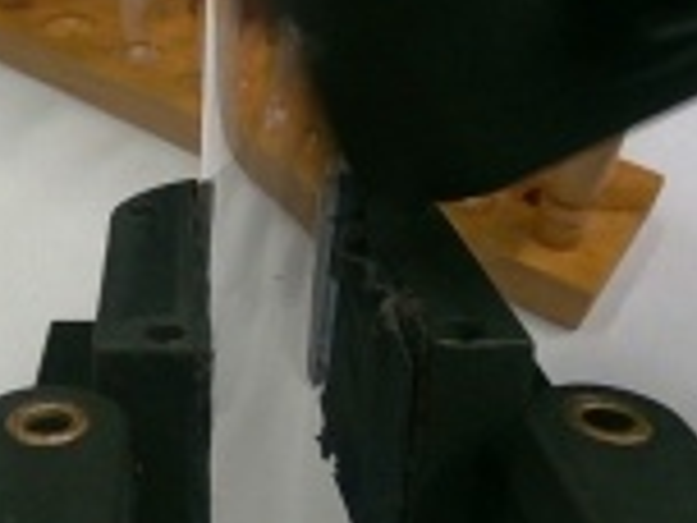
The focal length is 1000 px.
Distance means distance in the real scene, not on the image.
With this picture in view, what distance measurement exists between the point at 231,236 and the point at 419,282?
1.6 centimetres

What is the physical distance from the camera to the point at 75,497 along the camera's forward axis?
6.2cm

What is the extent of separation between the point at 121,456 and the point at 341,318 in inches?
1.12

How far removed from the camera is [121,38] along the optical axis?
0.340 meters

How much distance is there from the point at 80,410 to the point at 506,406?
0.102 ft

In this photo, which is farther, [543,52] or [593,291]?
[593,291]

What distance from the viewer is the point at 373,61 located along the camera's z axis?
0.083 metres

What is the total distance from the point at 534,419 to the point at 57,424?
1.33 inches

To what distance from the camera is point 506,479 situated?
2.98 inches

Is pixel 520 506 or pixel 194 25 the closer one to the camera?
pixel 520 506

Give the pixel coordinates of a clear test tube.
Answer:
(259, 442)

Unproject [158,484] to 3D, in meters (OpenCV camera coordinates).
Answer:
(-0.015, 0.018, 0.079)

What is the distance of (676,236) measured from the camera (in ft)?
1.073

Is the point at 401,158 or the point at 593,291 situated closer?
the point at 401,158

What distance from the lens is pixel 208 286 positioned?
0.276ft

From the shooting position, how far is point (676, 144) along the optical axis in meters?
0.366

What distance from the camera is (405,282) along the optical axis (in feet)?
0.268

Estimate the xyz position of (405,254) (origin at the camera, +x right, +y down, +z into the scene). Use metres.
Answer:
(0.004, -0.001, 0.087)
